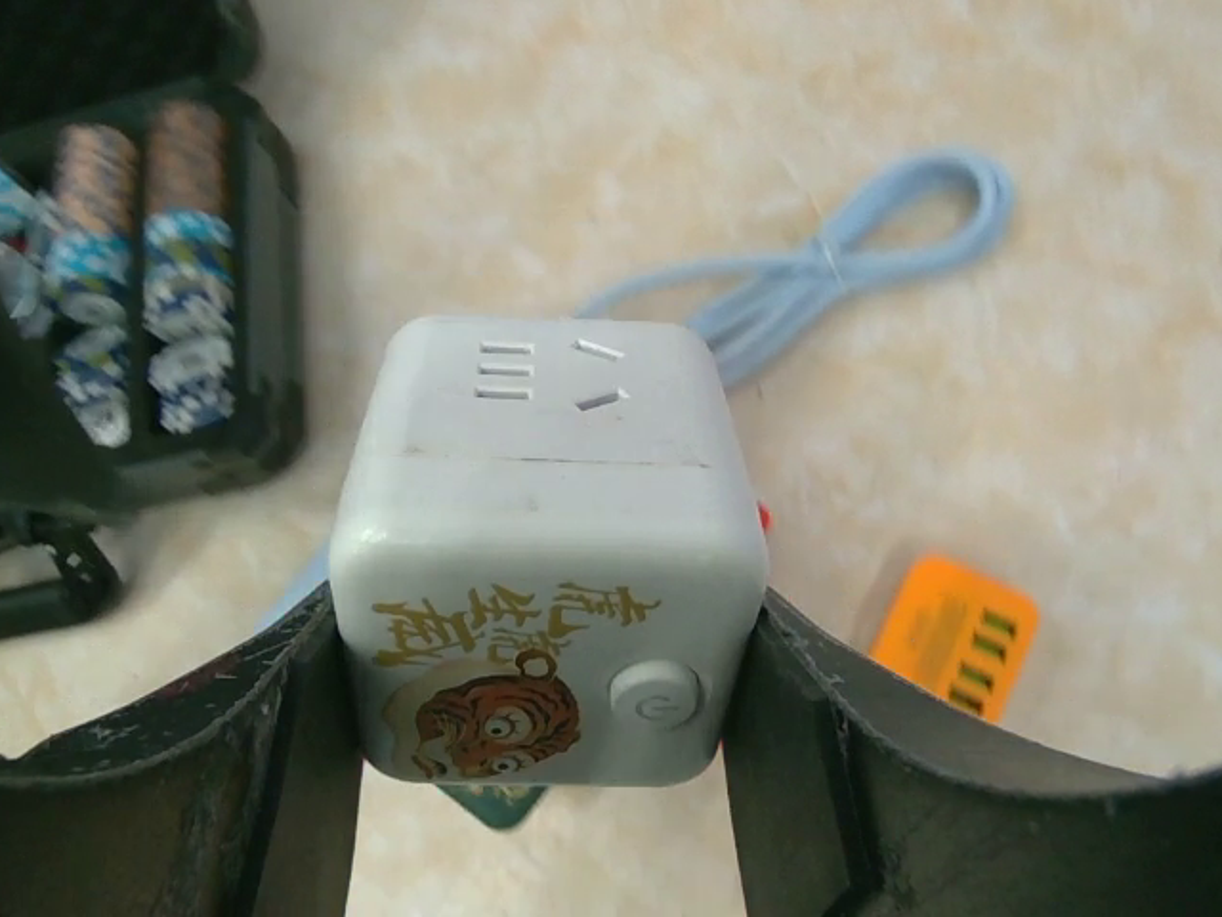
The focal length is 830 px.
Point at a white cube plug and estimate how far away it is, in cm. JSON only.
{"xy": [548, 554], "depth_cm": 10.0}
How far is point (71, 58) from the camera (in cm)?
42.8
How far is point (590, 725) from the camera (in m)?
0.12
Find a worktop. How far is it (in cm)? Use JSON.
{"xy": [1138, 285], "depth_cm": 36.9}
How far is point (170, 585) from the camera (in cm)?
40.9
